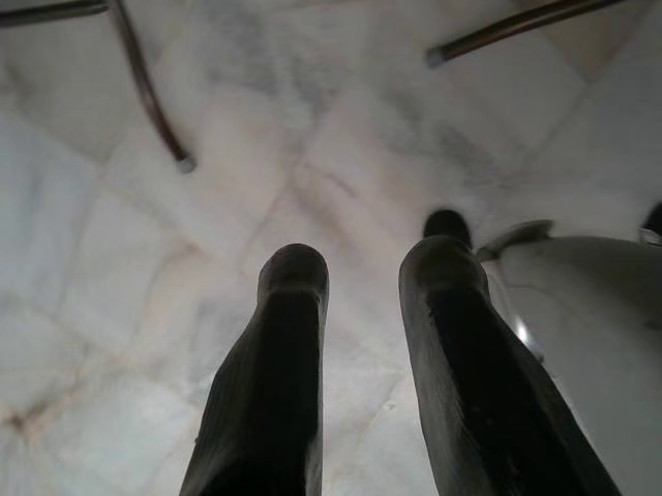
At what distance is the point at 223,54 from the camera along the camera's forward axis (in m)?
0.591

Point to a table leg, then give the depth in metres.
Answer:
(150, 93), 0.589 metres

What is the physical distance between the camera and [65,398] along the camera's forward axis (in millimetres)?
690

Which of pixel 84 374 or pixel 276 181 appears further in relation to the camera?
pixel 84 374

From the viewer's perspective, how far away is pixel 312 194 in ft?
1.962

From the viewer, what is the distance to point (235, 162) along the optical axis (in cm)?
60.5

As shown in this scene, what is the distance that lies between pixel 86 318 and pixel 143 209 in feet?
0.676

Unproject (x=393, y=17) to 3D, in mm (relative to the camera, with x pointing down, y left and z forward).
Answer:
(-312, -80, 567)

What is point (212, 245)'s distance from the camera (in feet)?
2.043

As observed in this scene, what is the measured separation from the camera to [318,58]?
581mm

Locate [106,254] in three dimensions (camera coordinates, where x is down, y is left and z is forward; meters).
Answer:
(0.012, 0.353, 0.648)

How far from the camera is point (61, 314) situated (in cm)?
67.2

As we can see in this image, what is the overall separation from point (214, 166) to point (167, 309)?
0.756 ft

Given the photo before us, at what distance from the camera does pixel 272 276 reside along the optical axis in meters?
0.088

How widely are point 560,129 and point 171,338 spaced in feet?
2.074

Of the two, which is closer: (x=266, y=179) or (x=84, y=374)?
(x=266, y=179)

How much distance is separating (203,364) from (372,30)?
0.544 meters

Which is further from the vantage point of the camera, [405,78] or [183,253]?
[183,253]

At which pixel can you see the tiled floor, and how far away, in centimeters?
(124, 299), 65.3 centimeters
